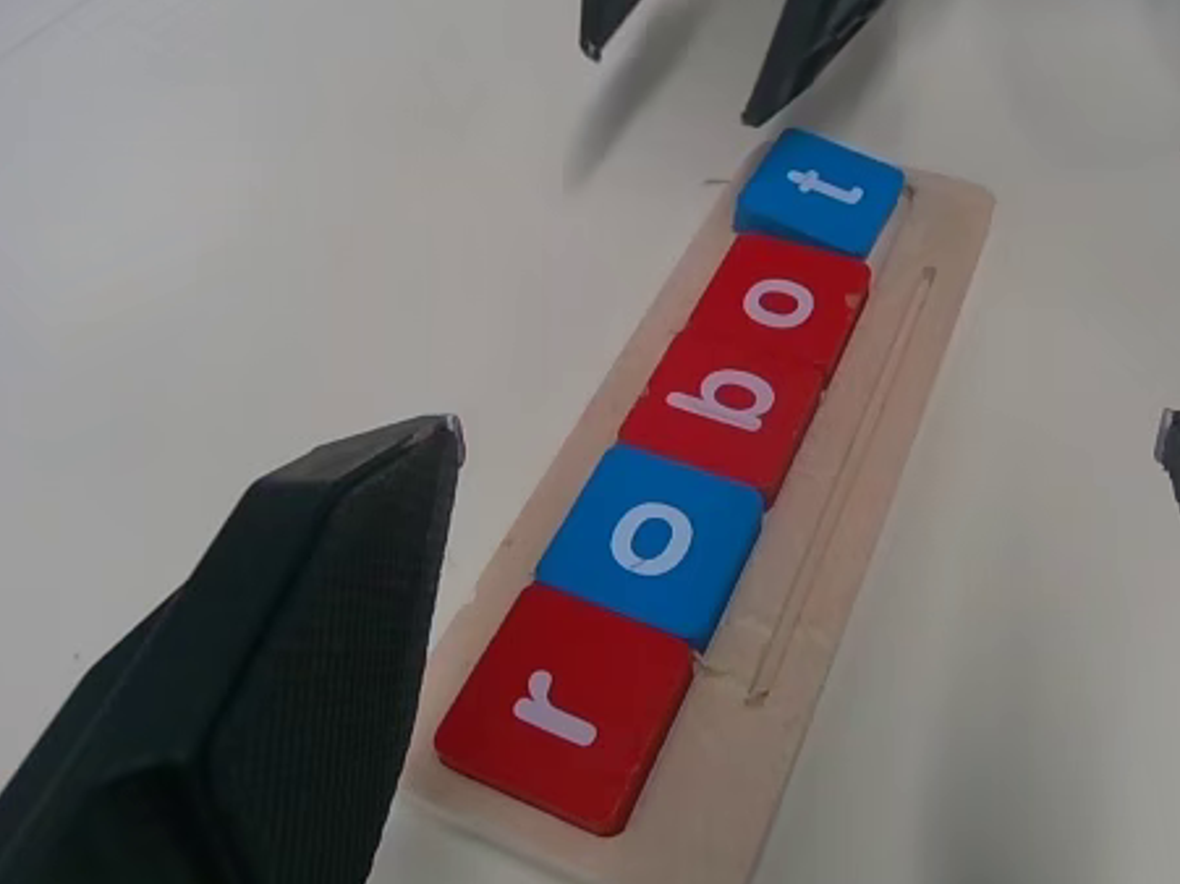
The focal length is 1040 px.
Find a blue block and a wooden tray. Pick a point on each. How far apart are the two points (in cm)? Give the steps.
Blue block: pixel (658, 534), depth ≈ 17.5 cm
Wooden tray: pixel (686, 853), depth ≈ 14.9 cm
Gap across the image ≈ 4.3 cm
Depth gap = 17.5 − 14.9 = 2.6 cm
Straight-line distance = √(gap across the image² + depth gap²) = √(4.3² + 2.6²) = 5.0 cm
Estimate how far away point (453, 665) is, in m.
0.168
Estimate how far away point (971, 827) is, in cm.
15.4
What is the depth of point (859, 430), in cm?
19.6
